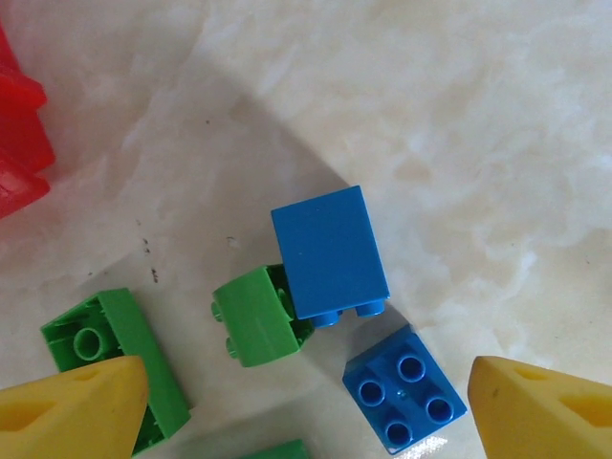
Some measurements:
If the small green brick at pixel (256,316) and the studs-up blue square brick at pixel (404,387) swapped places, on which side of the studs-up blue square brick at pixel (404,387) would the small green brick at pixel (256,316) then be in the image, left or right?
right
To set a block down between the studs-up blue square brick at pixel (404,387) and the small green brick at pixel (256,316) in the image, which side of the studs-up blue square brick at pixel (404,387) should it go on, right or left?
left
